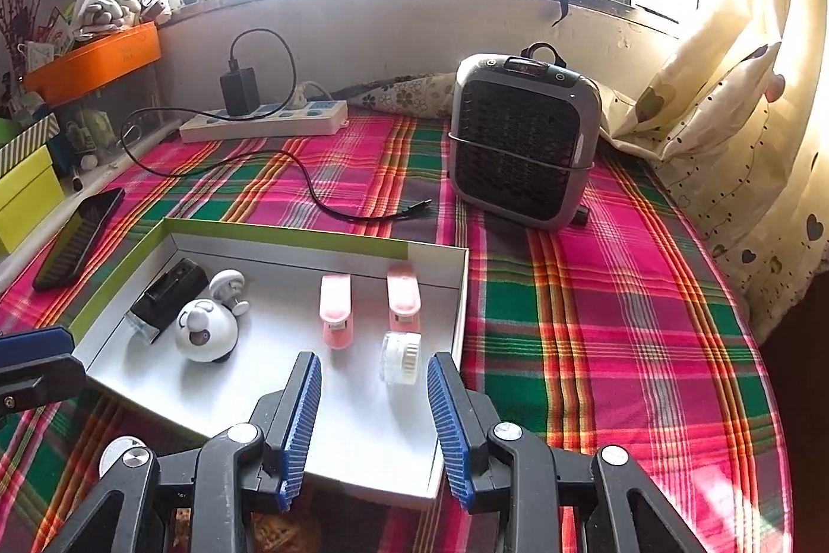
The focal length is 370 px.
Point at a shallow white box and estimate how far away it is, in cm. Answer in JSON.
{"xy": [375, 444], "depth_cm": 16.8}
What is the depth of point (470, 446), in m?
0.07
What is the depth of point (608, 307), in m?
0.22
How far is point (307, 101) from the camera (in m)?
0.50
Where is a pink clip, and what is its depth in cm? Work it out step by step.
Position in the image: (335, 286)
Endpoints: (334, 275), (337, 349)
Size in pixels = √((337 - 334)² + (349 - 275)²) = 74 px
True size ≈ 4.5 cm
Depth = focal length · true size / size in pixels = 370 · 4.5 / 74 = 22.5 cm
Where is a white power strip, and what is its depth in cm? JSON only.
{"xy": [322, 117], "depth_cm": 43.7}
